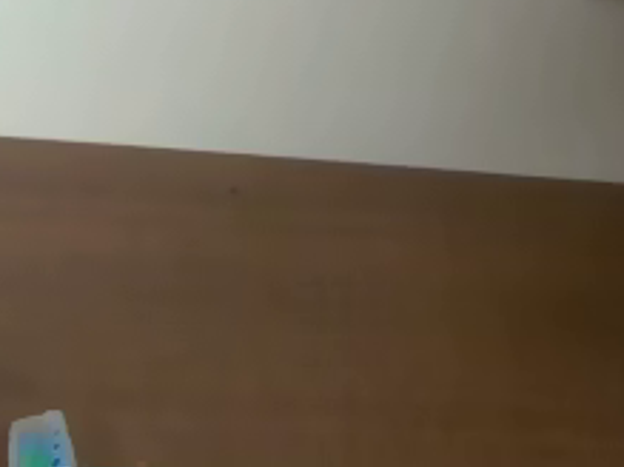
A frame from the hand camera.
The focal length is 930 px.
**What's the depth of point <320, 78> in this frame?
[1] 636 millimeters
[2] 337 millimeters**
1

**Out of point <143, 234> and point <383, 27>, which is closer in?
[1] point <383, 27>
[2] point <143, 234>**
2

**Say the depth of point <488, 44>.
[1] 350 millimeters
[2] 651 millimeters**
2

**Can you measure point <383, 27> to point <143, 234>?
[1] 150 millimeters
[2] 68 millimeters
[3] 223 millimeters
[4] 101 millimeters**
3

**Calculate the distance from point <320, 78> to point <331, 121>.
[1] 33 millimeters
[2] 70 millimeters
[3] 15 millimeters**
1

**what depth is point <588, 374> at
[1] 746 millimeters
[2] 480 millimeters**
2

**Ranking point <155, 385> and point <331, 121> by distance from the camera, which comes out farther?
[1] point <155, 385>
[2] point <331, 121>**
2

